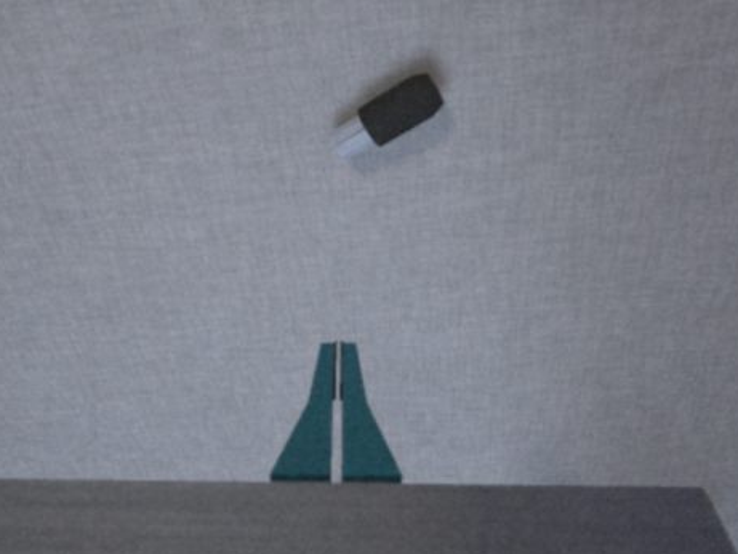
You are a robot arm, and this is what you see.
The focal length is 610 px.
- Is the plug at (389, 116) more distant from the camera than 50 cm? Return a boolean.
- False
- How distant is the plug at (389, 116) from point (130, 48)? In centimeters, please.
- 10.4 cm.
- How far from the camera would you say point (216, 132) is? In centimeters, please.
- 25.6 cm.
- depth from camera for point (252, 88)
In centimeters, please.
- 24.5 cm.
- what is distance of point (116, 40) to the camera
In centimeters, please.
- 23.3 cm.
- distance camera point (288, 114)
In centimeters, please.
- 25.1 cm.
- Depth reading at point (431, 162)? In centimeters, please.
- 26.5 cm.
